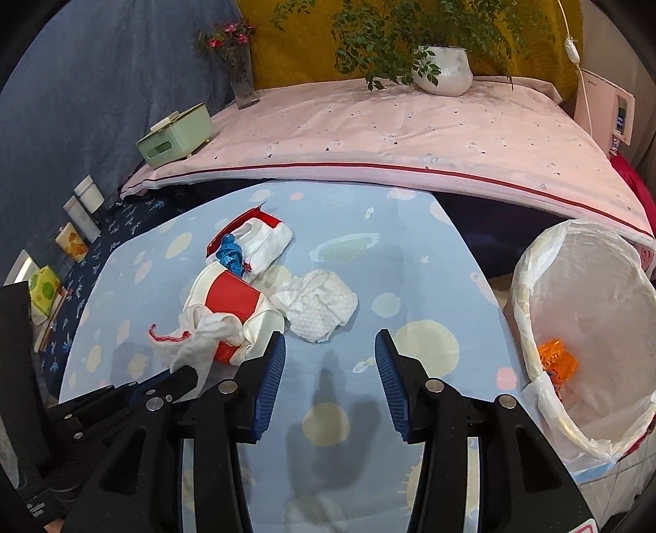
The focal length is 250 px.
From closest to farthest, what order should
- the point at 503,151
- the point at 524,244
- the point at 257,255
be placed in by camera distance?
1. the point at 257,255
2. the point at 503,151
3. the point at 524,244

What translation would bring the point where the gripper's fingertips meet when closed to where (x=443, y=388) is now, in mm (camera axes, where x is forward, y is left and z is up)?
(-55, -37, -2)

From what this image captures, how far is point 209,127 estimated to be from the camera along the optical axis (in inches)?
21.43

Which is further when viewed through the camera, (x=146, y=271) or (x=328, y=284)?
(x=146, y=271)

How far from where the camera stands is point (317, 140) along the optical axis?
346 mm

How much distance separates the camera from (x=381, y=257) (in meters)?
0.24

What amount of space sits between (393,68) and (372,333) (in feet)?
1.91

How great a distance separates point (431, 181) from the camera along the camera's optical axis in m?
0.28

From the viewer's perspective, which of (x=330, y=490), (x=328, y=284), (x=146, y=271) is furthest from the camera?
(x=146, y=271)

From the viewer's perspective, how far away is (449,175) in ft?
0.86

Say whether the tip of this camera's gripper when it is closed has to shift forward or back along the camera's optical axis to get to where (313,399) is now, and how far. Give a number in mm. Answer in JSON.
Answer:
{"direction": "forward", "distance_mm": 44}

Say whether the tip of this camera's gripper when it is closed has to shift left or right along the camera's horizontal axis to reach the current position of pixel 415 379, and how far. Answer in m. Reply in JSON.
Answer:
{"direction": "right", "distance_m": 0.030}

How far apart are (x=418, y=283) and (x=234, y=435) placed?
191mm

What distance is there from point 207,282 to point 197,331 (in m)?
0.05

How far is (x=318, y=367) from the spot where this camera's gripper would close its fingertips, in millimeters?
69

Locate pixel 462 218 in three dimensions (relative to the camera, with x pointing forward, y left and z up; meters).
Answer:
(0.443, -0.262, 0.112)

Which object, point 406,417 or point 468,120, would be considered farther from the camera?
point 468,120

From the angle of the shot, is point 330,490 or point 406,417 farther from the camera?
point 330,490

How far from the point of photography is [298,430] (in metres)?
0.16

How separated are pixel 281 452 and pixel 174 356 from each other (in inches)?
4.32

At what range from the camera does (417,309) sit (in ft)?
0.66

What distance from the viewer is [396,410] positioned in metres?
0.08

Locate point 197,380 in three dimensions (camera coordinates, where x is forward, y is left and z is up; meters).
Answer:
(0.162, 0.100, -0.080)

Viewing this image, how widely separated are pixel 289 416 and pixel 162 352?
11.6 cm

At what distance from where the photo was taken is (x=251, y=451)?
0.15 m

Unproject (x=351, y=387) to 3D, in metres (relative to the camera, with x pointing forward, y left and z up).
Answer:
(0.173, -0.016, -0.082)

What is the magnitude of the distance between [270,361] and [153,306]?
274 mm
